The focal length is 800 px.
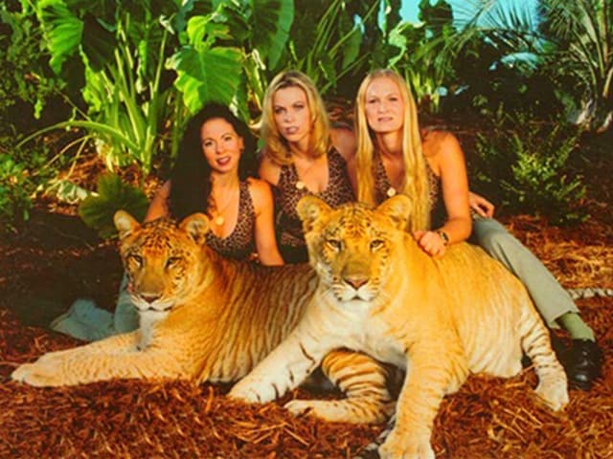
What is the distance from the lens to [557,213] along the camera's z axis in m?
3.27

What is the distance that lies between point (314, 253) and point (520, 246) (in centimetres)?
87

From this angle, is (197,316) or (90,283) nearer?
(197,316)

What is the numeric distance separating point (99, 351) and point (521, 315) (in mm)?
1509

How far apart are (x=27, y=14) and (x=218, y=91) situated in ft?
5.06

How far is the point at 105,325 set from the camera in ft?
10.5

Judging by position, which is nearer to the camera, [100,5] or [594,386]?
[594,386]

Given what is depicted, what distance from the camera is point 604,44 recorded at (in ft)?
12.6

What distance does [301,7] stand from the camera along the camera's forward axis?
13.0ft

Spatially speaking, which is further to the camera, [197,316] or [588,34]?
[588,34]

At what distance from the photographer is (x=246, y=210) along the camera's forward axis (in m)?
3.08

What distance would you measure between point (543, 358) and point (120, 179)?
1687 mm

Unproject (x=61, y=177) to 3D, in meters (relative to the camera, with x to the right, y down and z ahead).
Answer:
(-1.02, -0.22, 3.34)

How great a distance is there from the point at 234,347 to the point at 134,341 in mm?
372

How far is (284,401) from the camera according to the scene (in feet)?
8.38

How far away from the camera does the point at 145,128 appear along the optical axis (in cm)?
363

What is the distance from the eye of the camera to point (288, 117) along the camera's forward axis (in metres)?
3.04

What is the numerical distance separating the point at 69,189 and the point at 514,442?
1990mm

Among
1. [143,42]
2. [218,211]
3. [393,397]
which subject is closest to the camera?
[393,397]

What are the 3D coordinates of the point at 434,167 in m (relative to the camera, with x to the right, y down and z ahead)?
(0.47, -0.23, 2.93)

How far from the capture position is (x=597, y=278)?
3217 millimetres

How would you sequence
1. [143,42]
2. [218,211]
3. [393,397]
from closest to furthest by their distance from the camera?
[393,397], [218,211], [143,42]

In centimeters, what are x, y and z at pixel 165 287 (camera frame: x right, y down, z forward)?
(-45, 19, 257)
